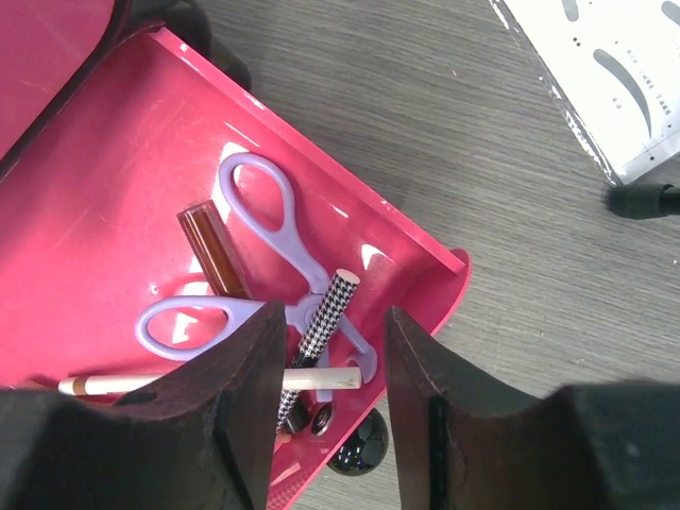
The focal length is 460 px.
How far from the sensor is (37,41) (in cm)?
11.0

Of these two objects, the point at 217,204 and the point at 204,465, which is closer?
the point at 204,465

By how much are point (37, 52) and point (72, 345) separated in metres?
0.123

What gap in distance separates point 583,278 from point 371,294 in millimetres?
125

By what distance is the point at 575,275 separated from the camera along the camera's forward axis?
0.800 ft

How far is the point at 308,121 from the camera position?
0.808 feet

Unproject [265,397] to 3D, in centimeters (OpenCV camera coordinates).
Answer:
(-1.8, 3.4, 10.8)

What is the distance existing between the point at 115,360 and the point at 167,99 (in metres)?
0.109

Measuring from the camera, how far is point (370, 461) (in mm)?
188

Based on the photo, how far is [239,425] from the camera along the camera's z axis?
8.1cm

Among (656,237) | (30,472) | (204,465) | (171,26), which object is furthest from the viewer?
(656,237)

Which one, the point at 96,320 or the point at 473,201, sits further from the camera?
the point at 473,201

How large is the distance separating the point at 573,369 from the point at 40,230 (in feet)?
0.868

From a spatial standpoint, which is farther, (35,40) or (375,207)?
(375,207)

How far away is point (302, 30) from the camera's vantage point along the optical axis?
24.3 cm

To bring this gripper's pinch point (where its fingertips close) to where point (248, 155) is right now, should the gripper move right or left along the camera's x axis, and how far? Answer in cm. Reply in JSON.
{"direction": "left", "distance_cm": 3.4}

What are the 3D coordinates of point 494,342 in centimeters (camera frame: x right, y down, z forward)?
(8.4, 4.8, 24.9)

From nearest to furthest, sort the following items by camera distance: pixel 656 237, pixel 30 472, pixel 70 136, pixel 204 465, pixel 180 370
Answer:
pixel 30 472, pixel 204 465, pixel 180 370, pixel 70 136, pixel 656 237

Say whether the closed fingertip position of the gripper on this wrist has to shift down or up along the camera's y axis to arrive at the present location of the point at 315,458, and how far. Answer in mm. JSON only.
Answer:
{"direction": "down", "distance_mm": 57}

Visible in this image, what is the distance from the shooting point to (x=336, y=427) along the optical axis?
174 mm

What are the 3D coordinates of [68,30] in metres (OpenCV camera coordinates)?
(-0.067, -0.055, 0.113)

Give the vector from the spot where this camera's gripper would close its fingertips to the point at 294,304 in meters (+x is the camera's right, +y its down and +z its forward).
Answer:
(-0.016, 0.000, 0.039)

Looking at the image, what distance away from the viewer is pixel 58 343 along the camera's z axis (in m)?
0.190

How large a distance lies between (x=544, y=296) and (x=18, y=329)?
0.250 metres

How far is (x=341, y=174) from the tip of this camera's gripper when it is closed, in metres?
0.048

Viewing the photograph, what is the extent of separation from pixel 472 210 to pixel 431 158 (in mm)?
35

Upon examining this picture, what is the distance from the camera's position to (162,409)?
65 millimetres
